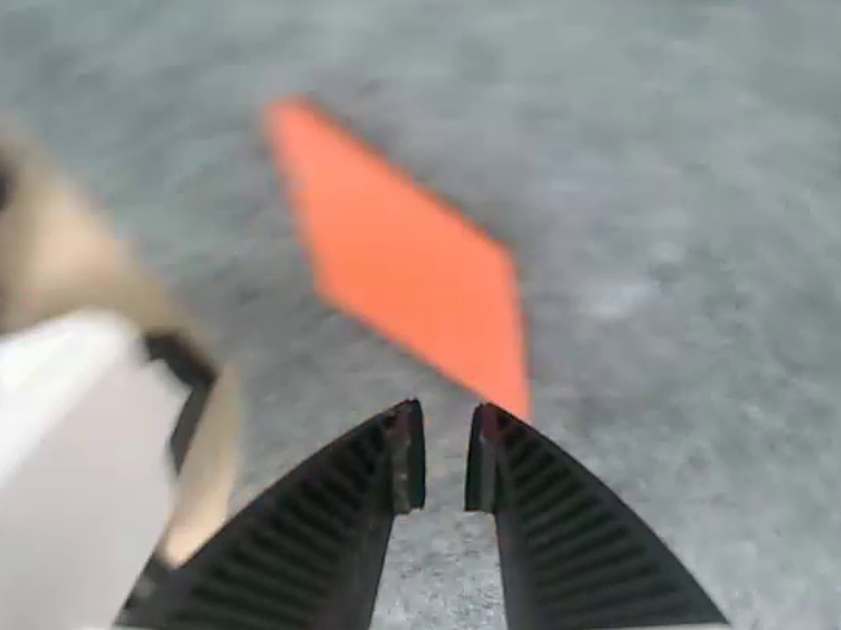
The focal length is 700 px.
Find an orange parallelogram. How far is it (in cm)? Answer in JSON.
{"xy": [398, 259], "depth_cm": 13.0}
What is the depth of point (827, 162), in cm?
12.5
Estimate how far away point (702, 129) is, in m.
0.122
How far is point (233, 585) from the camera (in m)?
0.084
